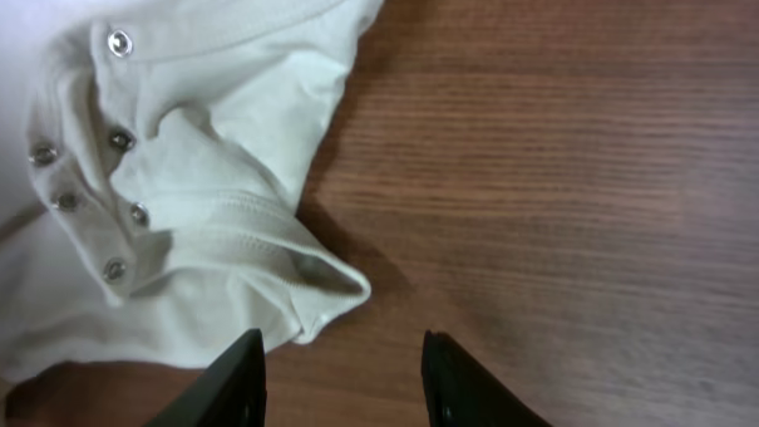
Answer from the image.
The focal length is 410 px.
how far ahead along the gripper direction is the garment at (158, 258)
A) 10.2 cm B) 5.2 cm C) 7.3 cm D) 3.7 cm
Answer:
C) 7.3 cm
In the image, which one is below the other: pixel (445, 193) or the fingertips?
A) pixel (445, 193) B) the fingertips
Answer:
B) the fingertips
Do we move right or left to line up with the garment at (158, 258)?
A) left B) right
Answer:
A) left
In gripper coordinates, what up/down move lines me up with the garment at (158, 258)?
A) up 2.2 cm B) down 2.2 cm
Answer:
B) down 2.2 cm
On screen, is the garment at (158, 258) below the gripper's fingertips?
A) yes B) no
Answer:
B) no
